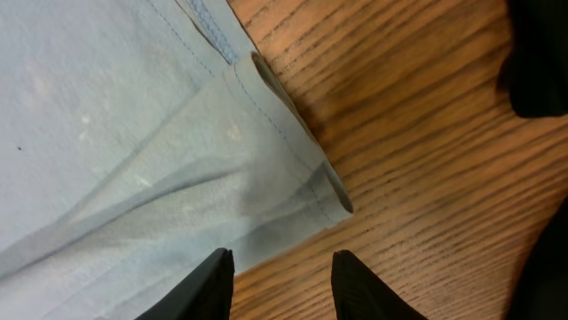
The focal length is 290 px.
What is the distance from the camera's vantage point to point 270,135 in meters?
0.132

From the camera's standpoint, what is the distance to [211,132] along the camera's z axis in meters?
0.137

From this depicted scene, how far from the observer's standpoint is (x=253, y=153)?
13.7 centimetres

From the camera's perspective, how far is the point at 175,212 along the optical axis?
5.87 inches

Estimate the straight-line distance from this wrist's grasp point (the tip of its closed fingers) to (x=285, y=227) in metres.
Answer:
0.051

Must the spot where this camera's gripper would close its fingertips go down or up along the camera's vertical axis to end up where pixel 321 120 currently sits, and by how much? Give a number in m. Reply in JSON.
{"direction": "up", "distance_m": 0.052}

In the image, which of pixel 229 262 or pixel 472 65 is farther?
pixel 472 65

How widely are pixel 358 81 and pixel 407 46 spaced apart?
24mm

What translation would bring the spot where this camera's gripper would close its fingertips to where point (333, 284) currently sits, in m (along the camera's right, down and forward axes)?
(0.018, 0.007, 0.001)

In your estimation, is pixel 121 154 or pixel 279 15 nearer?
pixel 279 15

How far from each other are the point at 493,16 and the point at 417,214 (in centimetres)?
9.0

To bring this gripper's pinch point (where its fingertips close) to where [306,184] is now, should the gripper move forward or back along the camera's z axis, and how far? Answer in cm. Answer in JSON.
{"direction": "forward", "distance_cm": 4.2}

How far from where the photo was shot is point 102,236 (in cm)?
16.2

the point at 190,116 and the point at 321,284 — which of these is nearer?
the point at 190,116

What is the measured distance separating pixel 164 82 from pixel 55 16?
5.8cm

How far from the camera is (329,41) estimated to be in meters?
0.122

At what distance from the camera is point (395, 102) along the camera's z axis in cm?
12.6

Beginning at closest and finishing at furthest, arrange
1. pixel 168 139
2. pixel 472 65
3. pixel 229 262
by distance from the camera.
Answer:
pixel 229 262
pixel 472 65
pixel 168 139

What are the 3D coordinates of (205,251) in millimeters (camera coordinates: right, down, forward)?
(-41, 50, 156)

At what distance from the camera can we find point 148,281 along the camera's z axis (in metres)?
0.167

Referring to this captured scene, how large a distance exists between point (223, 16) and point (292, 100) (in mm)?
47

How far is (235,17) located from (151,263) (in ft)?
0.454

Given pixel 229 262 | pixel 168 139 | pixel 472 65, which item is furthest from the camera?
pixel 168 139

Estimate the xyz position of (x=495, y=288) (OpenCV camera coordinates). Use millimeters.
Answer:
(109, 66, 145)

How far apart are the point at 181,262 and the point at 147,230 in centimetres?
2.6

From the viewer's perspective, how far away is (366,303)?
6.2cm

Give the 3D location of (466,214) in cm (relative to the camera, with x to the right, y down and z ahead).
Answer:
(8.9, 2.7, 13.7)
